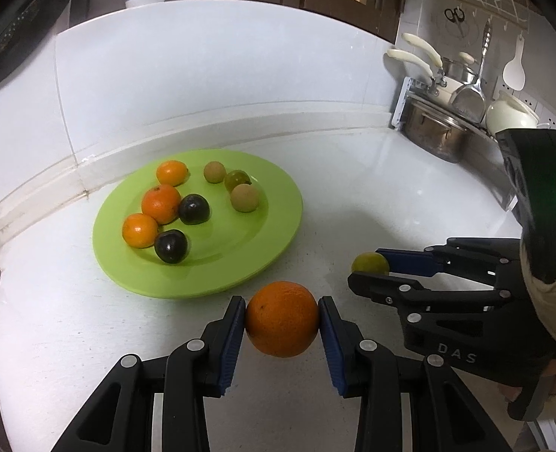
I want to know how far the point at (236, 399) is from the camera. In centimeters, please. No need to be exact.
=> 11cm
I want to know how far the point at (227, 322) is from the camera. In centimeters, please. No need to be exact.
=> 9cm
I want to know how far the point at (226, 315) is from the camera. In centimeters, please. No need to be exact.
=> 9cm
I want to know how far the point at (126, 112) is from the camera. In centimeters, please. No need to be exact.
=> 24cm
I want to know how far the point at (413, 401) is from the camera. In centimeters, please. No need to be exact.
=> 5cm
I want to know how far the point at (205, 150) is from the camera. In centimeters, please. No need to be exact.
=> 29cm
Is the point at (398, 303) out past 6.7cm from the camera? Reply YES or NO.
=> YES
